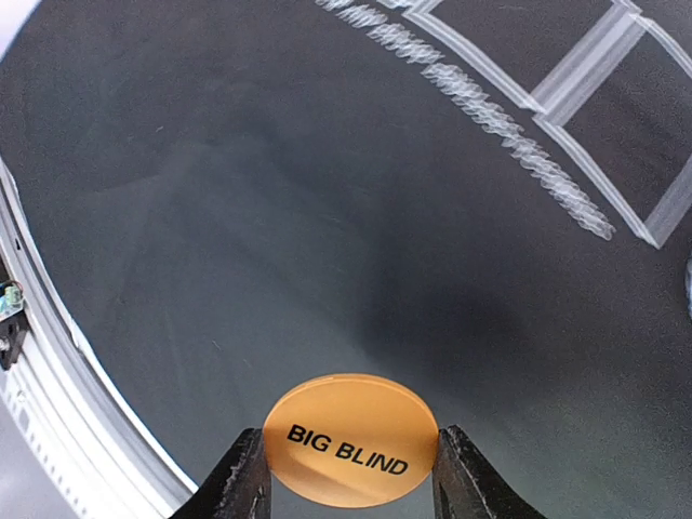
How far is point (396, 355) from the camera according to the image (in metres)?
0.15

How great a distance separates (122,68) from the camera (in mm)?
174

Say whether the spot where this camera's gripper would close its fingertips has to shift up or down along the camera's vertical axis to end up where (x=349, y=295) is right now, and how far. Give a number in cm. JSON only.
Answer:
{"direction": "up", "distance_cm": 3.7}

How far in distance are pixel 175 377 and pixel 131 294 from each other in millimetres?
50

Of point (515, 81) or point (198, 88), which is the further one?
point (198, 88)

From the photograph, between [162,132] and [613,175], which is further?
[162,132]

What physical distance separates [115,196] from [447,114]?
0.17 m

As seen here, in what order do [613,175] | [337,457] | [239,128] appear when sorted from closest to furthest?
[337,457]
[613,175]
[239,128]

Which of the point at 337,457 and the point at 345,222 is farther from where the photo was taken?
the point at 345,222

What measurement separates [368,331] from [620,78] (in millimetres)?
162

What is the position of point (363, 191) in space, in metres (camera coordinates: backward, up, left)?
(-0.147, 0.026, -0.006)

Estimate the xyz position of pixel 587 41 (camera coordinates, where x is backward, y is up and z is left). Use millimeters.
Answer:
(-124, 98, -109)

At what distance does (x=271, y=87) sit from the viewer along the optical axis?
0.15m

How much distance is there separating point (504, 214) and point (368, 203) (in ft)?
0.18

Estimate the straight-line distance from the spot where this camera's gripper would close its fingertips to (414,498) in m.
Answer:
0.09

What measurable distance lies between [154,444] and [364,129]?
0.664ft

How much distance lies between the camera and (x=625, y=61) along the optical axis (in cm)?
12.0

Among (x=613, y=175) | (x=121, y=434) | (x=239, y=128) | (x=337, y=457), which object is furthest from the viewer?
(x=121, y=434)

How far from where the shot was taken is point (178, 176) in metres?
0.17

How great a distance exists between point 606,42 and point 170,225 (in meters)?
0.23

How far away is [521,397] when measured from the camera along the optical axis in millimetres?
135

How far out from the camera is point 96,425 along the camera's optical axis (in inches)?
7.29

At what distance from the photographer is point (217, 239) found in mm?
161

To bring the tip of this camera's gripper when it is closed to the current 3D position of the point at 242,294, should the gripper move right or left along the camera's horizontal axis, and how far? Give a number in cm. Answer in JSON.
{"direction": "left", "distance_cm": 4.8}

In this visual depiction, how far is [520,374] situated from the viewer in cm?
13.5

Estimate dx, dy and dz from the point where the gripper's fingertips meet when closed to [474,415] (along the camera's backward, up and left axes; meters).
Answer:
(-0.046, -0.014, -0.052)

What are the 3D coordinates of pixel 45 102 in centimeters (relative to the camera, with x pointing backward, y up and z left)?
(-19.1, 11.4, 22.3)
